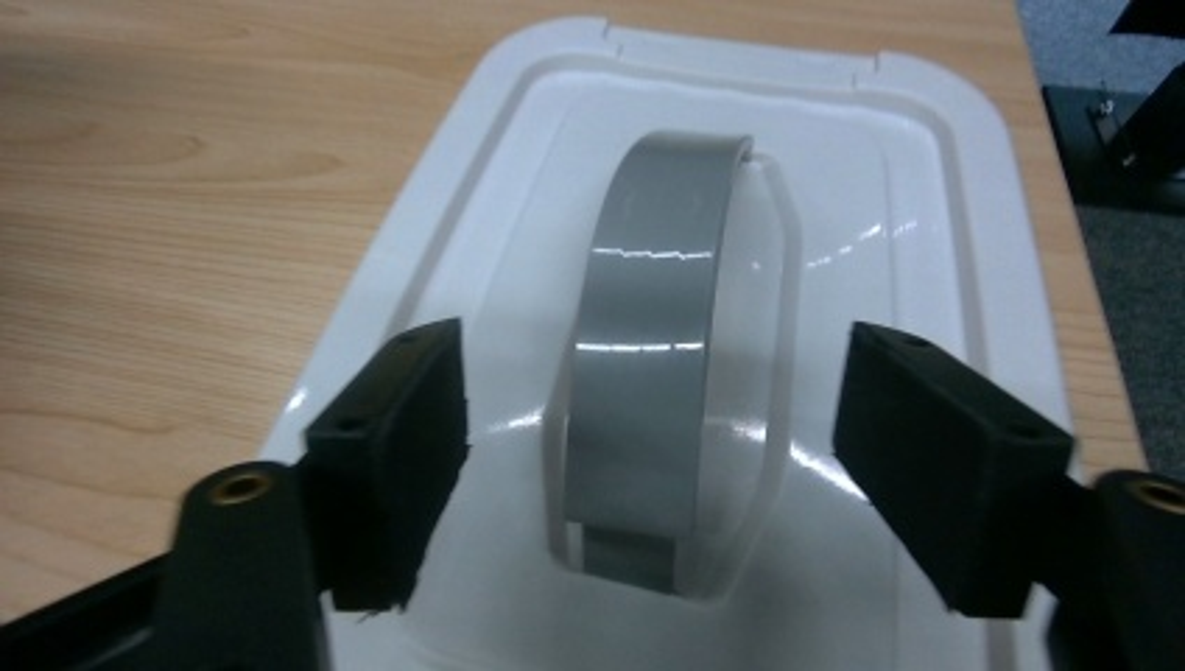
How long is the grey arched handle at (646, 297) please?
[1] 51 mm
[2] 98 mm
[2]
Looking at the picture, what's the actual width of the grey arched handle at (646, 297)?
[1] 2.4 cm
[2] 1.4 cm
[1]
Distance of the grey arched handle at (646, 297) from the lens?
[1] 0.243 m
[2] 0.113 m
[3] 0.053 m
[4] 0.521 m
[2]
